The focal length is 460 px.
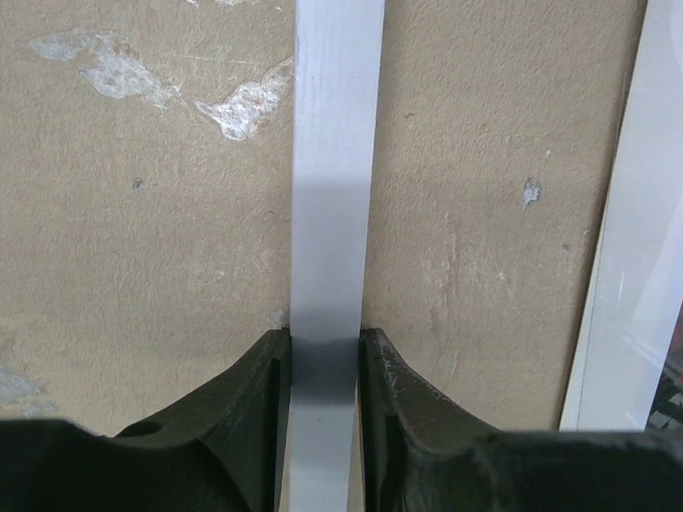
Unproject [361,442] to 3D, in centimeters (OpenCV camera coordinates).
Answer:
(0.7, 6.5, 15.9)

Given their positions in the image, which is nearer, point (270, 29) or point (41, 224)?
point (270, 29)

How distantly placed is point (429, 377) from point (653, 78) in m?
0.113

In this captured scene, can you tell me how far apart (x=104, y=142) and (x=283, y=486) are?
0.135m

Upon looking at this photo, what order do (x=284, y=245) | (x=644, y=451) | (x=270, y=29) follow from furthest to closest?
(x=284, y=245) → (x=270, y=29) → (x=644, y=451)

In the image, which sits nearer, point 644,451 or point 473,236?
point 644,451

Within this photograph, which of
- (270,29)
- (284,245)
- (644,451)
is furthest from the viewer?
(284,245)

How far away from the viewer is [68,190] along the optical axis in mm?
142

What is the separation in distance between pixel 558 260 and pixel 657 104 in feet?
0.169

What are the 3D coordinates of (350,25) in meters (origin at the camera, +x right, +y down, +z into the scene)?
(0.002, -0.061, 0.122)

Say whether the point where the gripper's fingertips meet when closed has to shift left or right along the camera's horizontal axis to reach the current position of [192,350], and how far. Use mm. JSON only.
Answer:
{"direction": "left", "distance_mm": 47}

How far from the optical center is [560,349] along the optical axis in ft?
0.505

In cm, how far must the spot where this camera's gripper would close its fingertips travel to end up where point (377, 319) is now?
1.8

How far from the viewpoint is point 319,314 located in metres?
0.144

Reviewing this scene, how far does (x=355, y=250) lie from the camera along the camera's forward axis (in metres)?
0.139

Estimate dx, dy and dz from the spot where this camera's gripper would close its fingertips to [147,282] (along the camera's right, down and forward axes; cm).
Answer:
(-5.9, -1.8, 0.4)

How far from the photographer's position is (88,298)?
155mm

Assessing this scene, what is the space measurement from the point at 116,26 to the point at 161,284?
0.077m

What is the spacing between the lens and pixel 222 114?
13.2cm

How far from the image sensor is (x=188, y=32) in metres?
0.125

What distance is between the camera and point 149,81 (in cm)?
13.0

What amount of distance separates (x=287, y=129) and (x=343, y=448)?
10.8 centimetres

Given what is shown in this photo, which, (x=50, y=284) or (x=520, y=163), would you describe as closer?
(x=520, y=163)

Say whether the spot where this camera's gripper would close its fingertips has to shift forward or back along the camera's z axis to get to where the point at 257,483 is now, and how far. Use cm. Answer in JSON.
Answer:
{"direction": "back", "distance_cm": 5.8}

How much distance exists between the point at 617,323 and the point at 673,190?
0.046m

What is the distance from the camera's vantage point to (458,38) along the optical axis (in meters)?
0.123

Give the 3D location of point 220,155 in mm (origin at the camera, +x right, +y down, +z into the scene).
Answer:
(-36, -30, 136)
